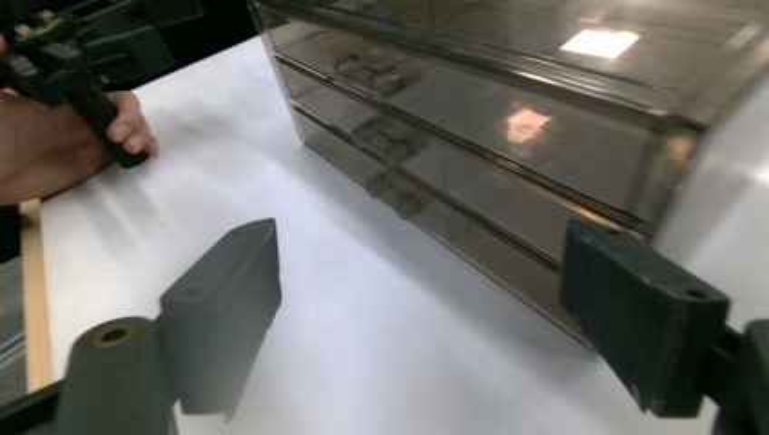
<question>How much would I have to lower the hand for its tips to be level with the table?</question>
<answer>I'd estimate 7.4 centimetres.</answer>
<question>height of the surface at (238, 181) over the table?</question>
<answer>It's 0.0 centimetres up.</answer>
